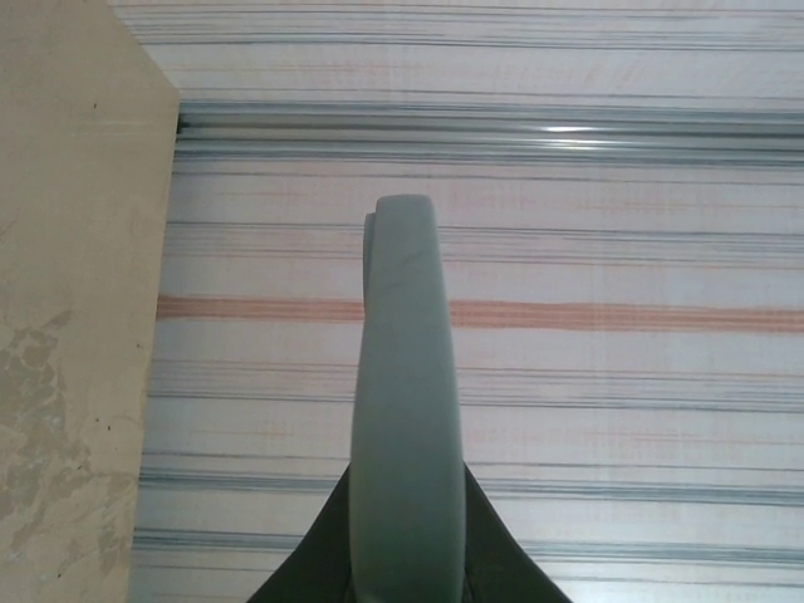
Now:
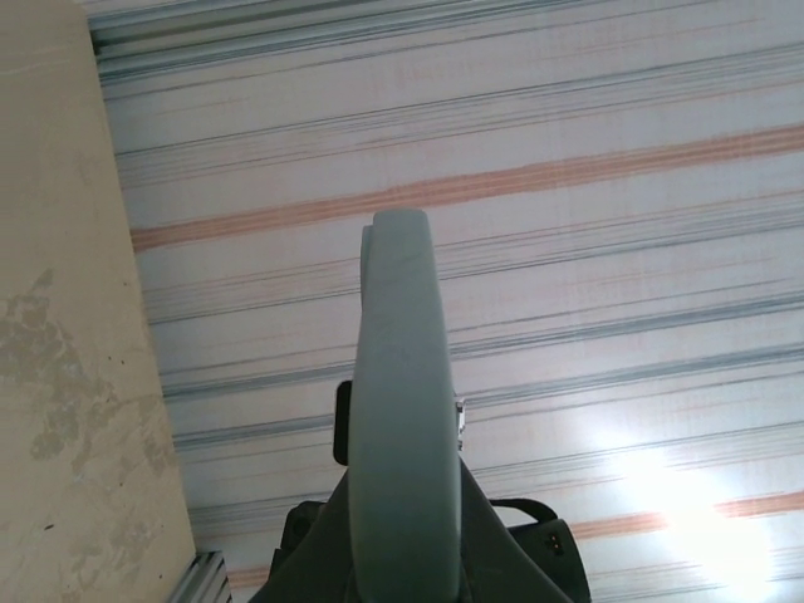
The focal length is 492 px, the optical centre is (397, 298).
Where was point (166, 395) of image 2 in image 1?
[143, 478]
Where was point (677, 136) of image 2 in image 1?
[721, 300]
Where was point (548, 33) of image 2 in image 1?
[599, 185]
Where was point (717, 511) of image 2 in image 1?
out of view
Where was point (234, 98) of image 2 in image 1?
[292, 192]
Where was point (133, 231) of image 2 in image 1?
[162, 297]
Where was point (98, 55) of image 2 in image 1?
[179, 134]
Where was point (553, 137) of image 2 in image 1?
[596, 280]
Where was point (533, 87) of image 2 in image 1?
[580, 230]
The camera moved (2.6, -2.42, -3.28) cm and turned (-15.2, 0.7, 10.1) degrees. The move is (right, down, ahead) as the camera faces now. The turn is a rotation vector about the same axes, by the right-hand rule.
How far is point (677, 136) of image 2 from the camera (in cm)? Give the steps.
Same point in image 1: (721, 300)
Lens distortion: small
With the camera's turn undone = (721, 300) rotated by (15.2, -0.7, -10.1) degrees = (712, 108)
Parallax in x = 712 − 677 = 35 px
Pixels from centre = 712 − 397 = 315 px
Depth = (focal length × move right − pixels from centre × move ahead) ÷ parallax = (492 × 2.6 − 315 × (-3.28)) ÷ 35 = (1279.2 − (-1033.2)) ÷ 35 = 2312.4 ÷ 35 = 66.1 cm
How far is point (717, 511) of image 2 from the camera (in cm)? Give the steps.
Same point in image 1: out of view, so can't triangulate
Depth by eye ≈ 72.8 cm
